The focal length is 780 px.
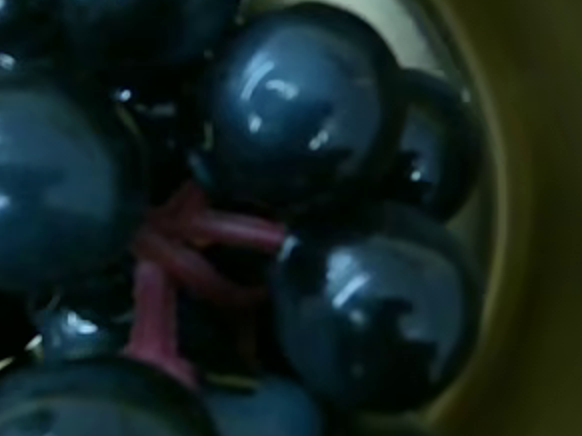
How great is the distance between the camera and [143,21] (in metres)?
0.075

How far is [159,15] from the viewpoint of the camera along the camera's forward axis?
7.5 cm

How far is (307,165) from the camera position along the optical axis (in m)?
0.077

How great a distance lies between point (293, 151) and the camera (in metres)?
0.076

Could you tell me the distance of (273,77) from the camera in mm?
75

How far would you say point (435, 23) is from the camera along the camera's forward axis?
127 millimetres

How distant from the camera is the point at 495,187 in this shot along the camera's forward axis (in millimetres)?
133
